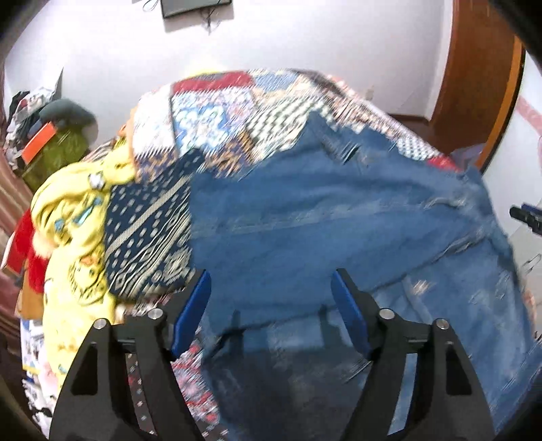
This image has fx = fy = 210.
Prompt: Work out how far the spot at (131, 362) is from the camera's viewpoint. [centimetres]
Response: around 16.4cm

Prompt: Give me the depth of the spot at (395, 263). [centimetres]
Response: around 19.8cm

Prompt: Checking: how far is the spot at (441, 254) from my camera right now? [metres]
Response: around 0.200m

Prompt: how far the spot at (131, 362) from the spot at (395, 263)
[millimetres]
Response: around 334mm

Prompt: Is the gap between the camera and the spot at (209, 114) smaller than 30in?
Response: yep

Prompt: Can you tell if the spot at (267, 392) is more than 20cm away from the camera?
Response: nope

